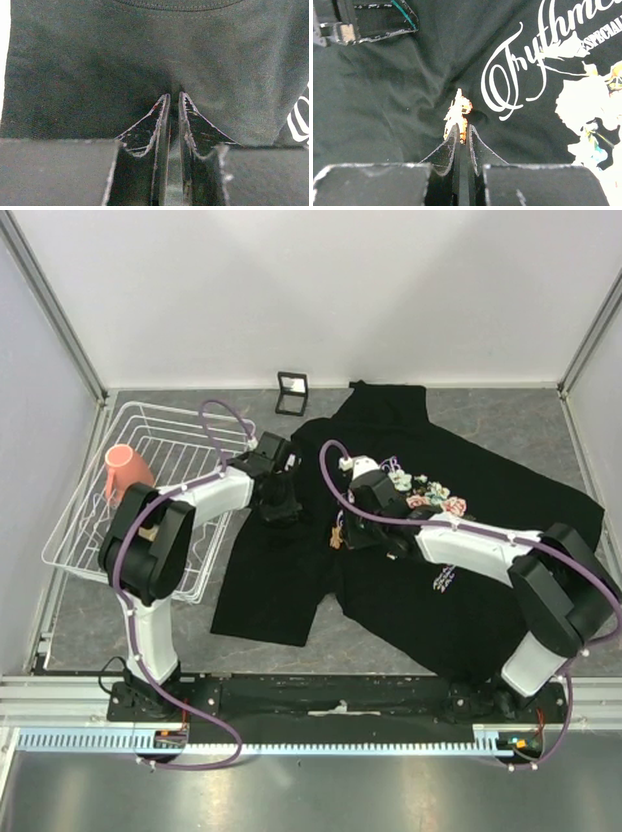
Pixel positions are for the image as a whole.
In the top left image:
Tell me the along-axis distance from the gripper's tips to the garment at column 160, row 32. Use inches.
around 0.6 inches
